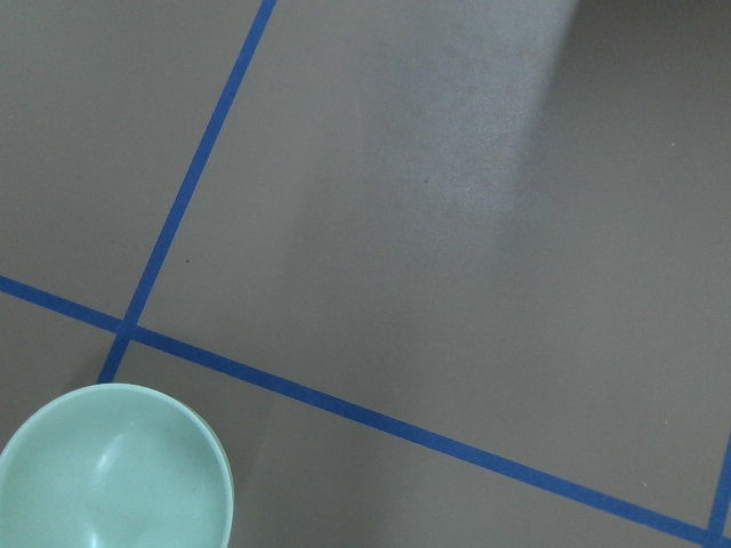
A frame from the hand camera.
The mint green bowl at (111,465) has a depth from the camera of 13.0 inches.
